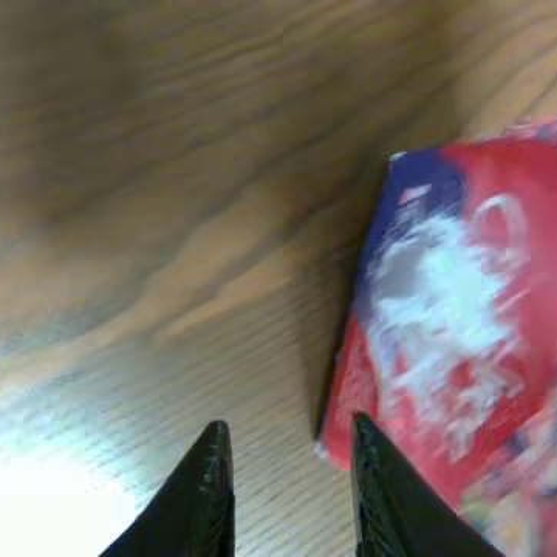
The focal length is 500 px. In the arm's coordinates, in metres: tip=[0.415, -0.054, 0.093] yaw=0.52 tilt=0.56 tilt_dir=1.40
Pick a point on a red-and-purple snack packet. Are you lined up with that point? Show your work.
Red-and-purple snack packet: at (515, 294)
Going straight down, the gripper lands at: (178, 366)
Offset right in the picture ~ 0.077 m
Offset up in the picture ~ 0.031 m
Picture right, in the arm's axes = (cos(yaw), sin(yaw)) = (cos(0.52), sin(0.52)) = (0.868, 0.497)
Picture up, in the arm's axes = (-sin(yaw), cos(yaw)) = (-0.497, 0.868)
Move = offset right * picture right + offset up * picture up = 0.077 * (0.868, 0.497) + 0.031 * (-0.497, 0.868) = (0.051, 0.065) m
Target = tip + move = (0.415, -0.054) + (0.051, 0.065) = (0.466, 0.011) m
Length of the move = sqrt(0.051**2 + 0.065**2) = 0.083 m
Lined up (within 0.02 m)? 0.083 >= 0.02, so no
